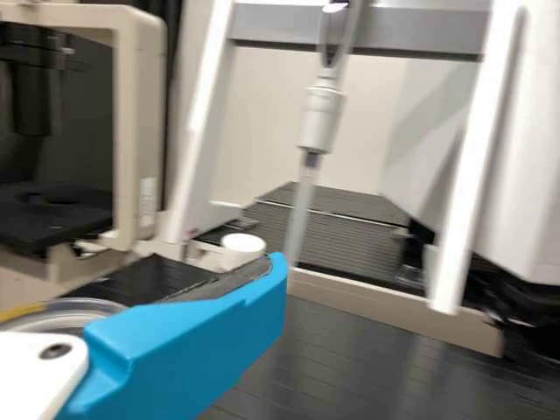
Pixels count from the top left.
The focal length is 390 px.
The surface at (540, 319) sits 32 cm from the camera.
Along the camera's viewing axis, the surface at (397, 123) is 58 cm out.
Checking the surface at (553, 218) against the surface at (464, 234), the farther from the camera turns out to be the surface at (464, 234).
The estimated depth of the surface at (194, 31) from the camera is 137 cm.
